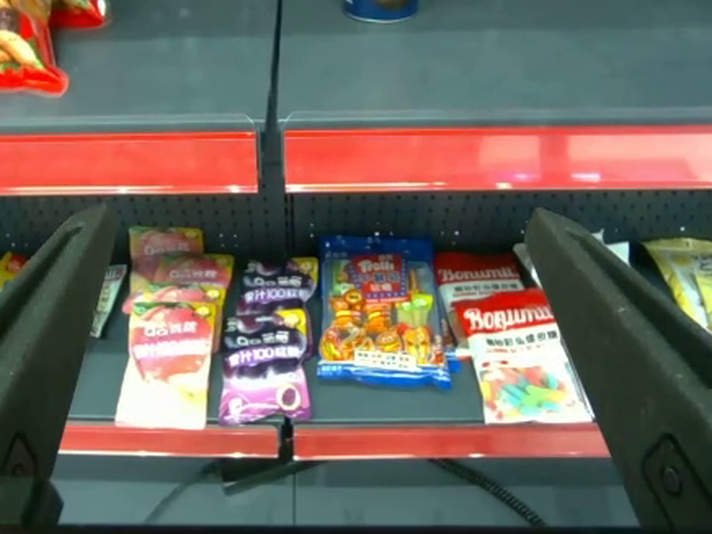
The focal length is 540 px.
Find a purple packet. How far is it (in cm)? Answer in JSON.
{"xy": [265, 355], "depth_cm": 67.4}
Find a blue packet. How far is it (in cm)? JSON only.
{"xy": [382, 309], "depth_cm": 69.7}
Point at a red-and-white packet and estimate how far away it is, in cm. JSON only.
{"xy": [505, 355], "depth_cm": 65.1}
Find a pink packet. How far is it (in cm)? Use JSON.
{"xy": [170, 347], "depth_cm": 66.8}
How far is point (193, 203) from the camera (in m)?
0.781
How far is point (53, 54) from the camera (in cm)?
40.5
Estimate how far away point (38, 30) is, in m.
0.394
